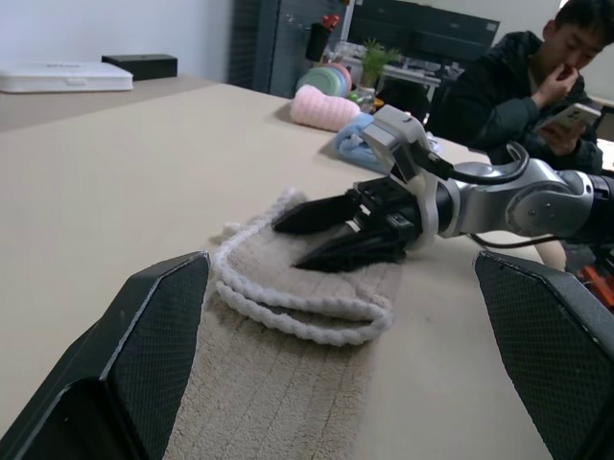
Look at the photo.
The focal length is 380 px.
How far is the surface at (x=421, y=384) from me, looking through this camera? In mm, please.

about 207 mm

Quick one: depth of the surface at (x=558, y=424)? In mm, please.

about 67 mm

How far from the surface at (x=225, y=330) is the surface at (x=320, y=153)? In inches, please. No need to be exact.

about 15 in

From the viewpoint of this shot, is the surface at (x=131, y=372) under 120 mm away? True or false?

true

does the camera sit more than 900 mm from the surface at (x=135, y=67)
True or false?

false

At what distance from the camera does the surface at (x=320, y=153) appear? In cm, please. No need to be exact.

about 55 cm

